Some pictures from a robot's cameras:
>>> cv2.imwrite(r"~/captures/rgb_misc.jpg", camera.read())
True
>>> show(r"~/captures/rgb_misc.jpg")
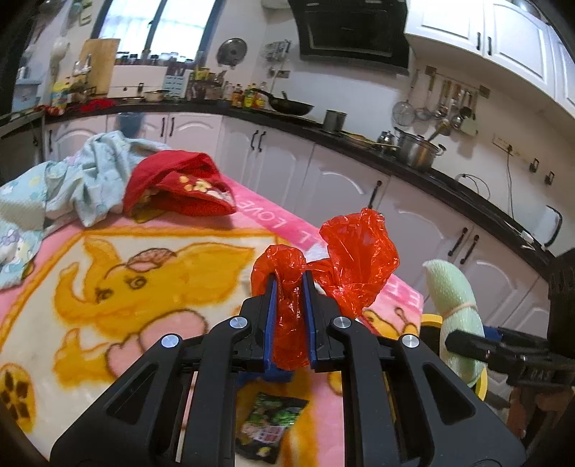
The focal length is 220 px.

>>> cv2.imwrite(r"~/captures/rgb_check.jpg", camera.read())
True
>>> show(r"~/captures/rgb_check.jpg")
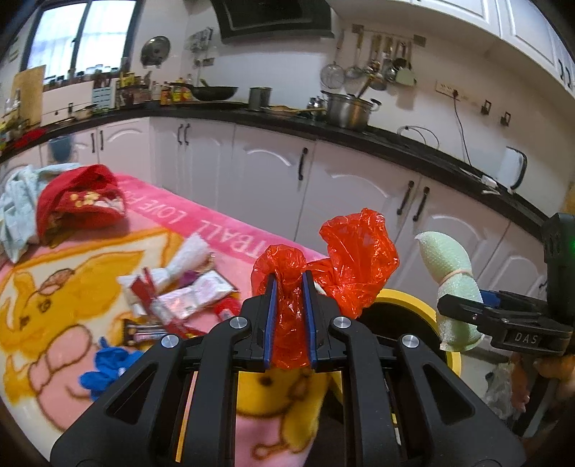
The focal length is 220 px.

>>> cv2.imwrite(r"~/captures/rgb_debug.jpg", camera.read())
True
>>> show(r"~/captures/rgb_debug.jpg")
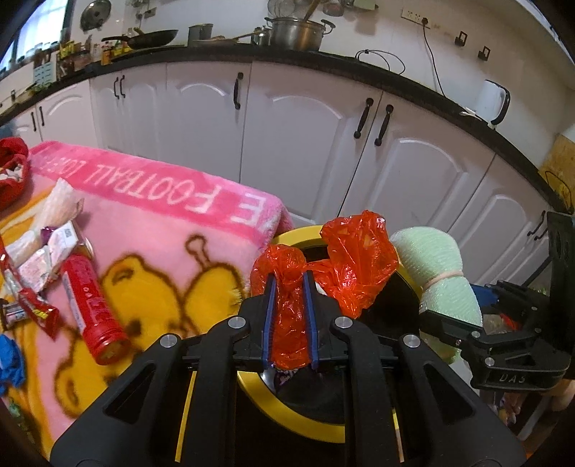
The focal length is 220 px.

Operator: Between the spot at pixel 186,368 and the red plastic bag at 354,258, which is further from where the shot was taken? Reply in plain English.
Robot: As for the red plastic bag at 354,258 and the spot at pixel 186,368, the farther away is the red plastic bag at 354,258.
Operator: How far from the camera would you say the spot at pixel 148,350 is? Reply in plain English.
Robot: The estimated depth of the spot at pixel 148,350 from the camera is 5.6 cm.
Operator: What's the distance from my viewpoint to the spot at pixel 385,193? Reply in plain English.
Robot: The range from the camera to the spot at pixel 385,193 is 64.6 cm.
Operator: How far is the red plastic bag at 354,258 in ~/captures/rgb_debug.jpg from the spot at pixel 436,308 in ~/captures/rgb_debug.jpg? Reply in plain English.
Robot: The straight-line distance between the red plastic bag at 354,258 in ~/captures/rgb_debug.jpg and the spot at pixel 436,308 in ~/captures/rgb_debug.jpg is 8.1 cm.
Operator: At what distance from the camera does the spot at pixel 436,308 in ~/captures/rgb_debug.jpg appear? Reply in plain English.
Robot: The depth of the spot at pixel 436,308 in ~/captures/rgb_debug.jpg is 13.0 cm.
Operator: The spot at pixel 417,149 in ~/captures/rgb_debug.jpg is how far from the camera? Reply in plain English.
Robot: The distance between the camera and the spot at pixel 417,149 in ~/captures/rgb_debug.jpg comes out to 52.1 cm.
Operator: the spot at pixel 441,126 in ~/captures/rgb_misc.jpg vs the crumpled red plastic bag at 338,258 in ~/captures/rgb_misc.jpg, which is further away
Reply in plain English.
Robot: For the spot at pixel 441,126 in ~/captures/rgb_misc.jpg versus the crumpled red plastic bag at 338,258 in ~/captures/rgb_misc.jpg, the deeper object is the spot at pixel 441,126 in ~/captures/rgb_misc.jpg.
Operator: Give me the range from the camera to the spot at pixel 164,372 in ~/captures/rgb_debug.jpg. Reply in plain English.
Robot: From the look of it, the spot at pixel 164,372 in ~/captures/rgb_debug.jpg is 4.9 cm from the camera.
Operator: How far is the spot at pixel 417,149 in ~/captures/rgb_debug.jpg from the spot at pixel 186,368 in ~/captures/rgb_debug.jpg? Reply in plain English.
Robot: Going straight from the spot at pixel 417,149 in ~/captures/rgb_debug.jpg to the spot at pixel 186,368 in ~/captures/rgb_debug.jpg covers 66.9 cm.
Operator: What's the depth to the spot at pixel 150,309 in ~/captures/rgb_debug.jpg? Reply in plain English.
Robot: From the lens, the spot at pixel 150,309 in ~/captures/rgb_debug.jpg is about 13.5 cm away.
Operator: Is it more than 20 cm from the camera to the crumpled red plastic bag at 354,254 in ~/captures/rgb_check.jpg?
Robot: No.
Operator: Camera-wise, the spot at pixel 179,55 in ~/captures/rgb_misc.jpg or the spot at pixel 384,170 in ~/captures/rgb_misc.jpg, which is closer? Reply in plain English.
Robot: Measured from the camera, the closer of the spot at pixel 179,55 in ~/captures/rgb_misc.jpg and the spot at pixel 384,170 in ~/captures/rgb_misc.jpg is the spot at pixel 384,170 in ~/captures/rgb_misc.jpg.
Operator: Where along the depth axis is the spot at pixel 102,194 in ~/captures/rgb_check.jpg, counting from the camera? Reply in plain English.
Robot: The camera sees the spot at pixel 102,194 in ~/captures/rgb_check.jpg at a depth of 30.2 cm.
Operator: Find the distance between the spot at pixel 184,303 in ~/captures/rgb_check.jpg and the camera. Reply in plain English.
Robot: The camera sees the spot at pixel 184,303 in ~/captures/rgb_check.jpg at a depth of 23.0 cm.
